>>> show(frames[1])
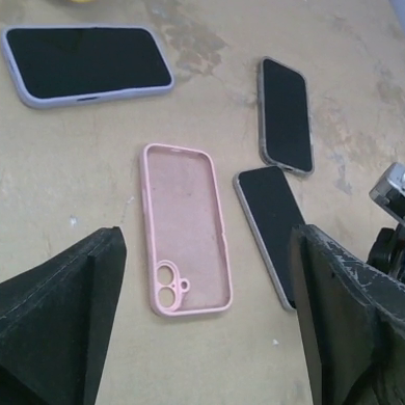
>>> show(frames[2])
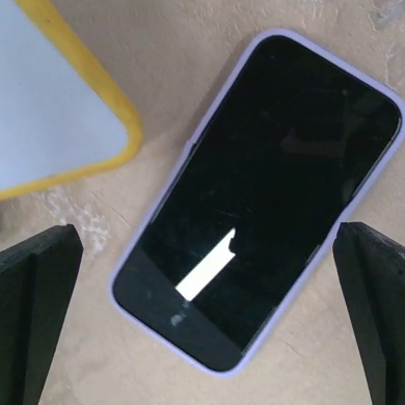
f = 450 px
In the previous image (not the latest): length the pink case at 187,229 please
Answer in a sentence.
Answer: At its longest, the pink case at 187,229 measures roughly 156 mm.
